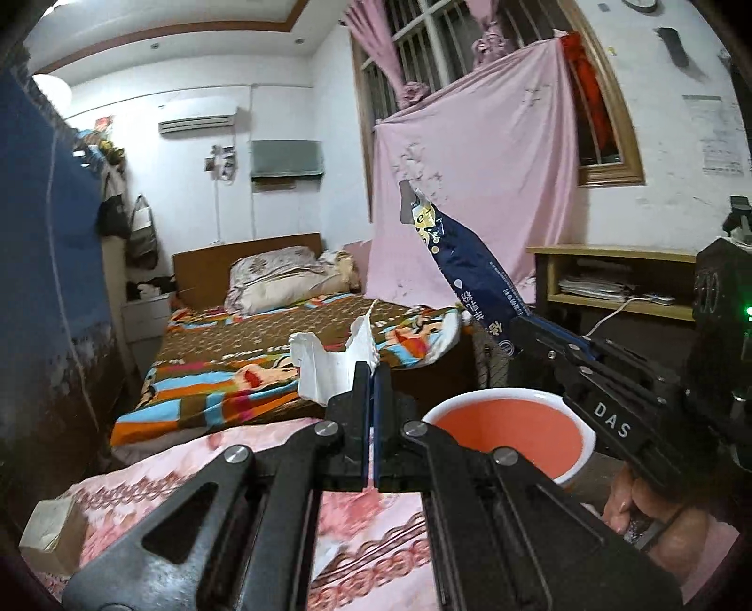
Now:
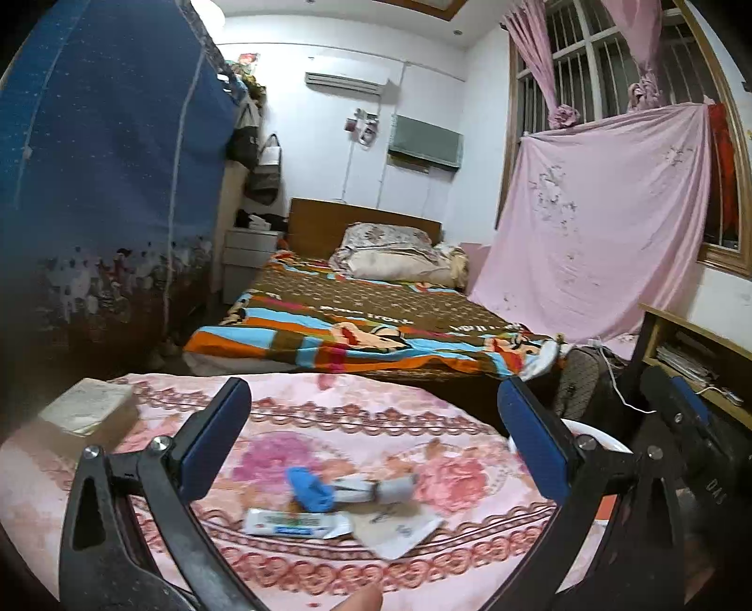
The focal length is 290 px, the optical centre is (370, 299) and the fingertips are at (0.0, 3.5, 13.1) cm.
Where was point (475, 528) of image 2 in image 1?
[376, 546]
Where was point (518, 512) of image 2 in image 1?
[418, 519]
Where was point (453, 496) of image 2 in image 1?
[351, 518]
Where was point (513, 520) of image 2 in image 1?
[413, 529]
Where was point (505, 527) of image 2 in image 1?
[406, 539]
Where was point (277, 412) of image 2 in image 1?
[181, 484]
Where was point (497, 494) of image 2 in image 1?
[393, 506]
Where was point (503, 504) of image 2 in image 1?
[401, 515]
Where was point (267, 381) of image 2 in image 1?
[169, 456]
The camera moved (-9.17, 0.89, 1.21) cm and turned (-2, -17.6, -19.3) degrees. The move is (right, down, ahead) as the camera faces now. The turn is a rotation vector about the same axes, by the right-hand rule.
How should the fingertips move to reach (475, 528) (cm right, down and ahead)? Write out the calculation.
In image 1: (376, 546)
Lens distortion: too large to triangulate
Depth by eye: about 16.5 cm
Right of the camera: about 8.4 cm
Down from the camera: about 18.3 cm
Offset = (right, down, depth) - fingertips = (8.4, 18.3, 16.5) - (0.0, 3.5, 13.1) = (8.4, 14.8, 3.4) cm
Between the fingers? no
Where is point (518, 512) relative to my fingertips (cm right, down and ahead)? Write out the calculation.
In image 1: (418, 519)
Lens distortion: too large to triangulate
Depth by eye: about 17.3 cm
Right of the camera: about 12.7 cm
Down from the camera: about 18.2 cm
Offset = (right, down, depth) - fingertips = (12.7, 18.2, 17.3) - (0.0, 3.5, 13.1) = (12.7, 14.7, 4.2) cm
Between the fingers? no
